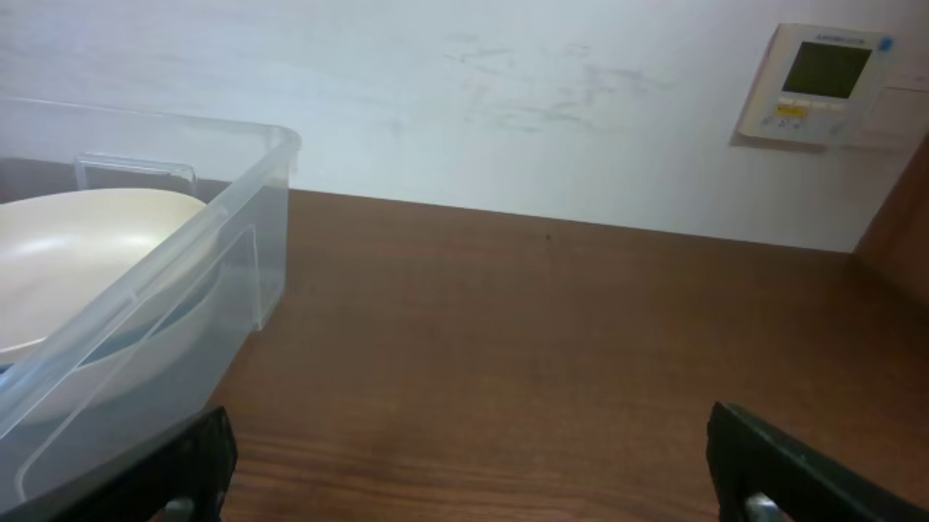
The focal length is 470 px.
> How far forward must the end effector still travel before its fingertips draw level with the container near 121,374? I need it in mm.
96 millimeters along the approach axis.
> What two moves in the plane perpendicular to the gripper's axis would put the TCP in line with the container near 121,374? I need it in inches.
Move 6.0 inches to the left and 2.5 inches down.
